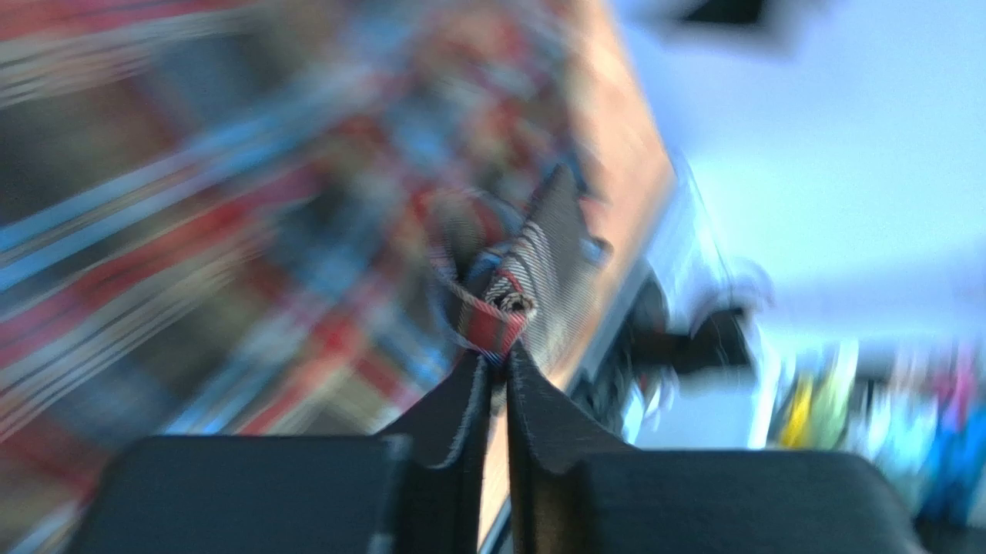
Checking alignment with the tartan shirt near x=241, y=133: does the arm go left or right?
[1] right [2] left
2
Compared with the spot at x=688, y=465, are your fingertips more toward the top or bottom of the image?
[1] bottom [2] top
2
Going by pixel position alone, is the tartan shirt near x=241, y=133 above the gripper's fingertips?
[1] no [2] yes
2
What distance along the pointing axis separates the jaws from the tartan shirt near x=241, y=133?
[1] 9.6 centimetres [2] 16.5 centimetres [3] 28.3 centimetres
2
